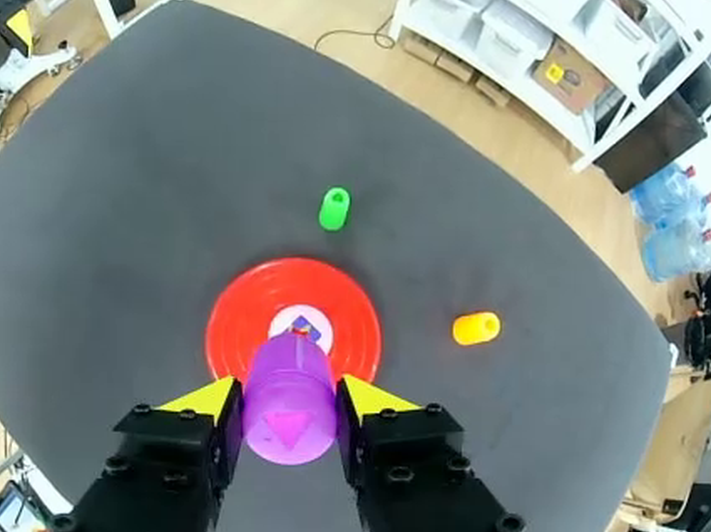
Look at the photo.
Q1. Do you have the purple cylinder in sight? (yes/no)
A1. yes

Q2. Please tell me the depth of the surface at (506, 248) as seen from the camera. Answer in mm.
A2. 423 mm

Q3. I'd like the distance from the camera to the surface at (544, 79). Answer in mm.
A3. 1284 mm

